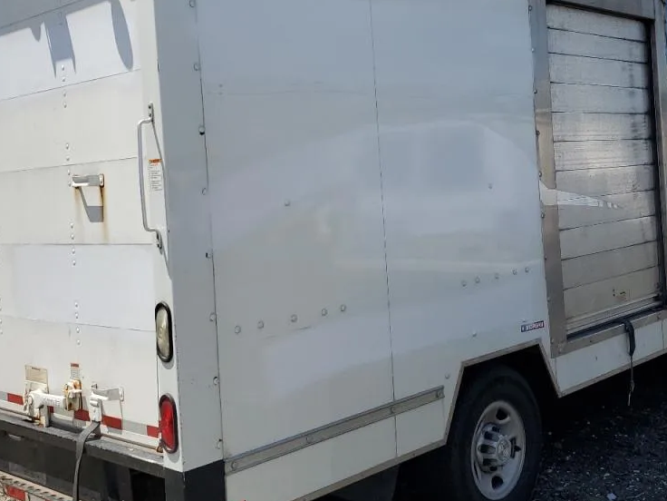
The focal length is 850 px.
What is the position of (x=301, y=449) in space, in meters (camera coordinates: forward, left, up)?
(3.36, 0.12, -0.78)

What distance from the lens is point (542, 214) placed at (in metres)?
4.58

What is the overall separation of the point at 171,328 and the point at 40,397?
1.20m

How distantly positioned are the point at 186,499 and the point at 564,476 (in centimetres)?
279

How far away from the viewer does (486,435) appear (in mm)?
4319

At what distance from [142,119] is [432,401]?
1.82 meters

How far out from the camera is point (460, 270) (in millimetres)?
4058

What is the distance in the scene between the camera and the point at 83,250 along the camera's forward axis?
362cm

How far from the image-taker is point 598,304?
509 centimetres

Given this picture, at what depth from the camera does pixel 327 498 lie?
4.72 m

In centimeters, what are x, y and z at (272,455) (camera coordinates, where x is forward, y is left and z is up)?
(325, 23, -77)

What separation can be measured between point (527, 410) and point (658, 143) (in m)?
2.34

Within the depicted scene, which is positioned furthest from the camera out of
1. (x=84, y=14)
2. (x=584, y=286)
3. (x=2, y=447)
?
(x=584, y=286)

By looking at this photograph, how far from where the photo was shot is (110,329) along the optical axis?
352 cm

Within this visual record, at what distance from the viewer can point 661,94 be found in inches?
226

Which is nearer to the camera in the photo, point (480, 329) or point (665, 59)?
point (480, 329)

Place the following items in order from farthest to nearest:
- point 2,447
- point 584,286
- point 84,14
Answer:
1. point 584,286
2. point 2,447
3. point 84,14

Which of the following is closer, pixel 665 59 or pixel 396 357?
pixel 396 357

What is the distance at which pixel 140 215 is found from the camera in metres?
3.30

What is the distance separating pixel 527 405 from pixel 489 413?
333mm

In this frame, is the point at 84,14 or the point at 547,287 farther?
the point at 547,287

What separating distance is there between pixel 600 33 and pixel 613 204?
109 centimetres

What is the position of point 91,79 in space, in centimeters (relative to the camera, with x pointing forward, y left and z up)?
(346, 99, 70)
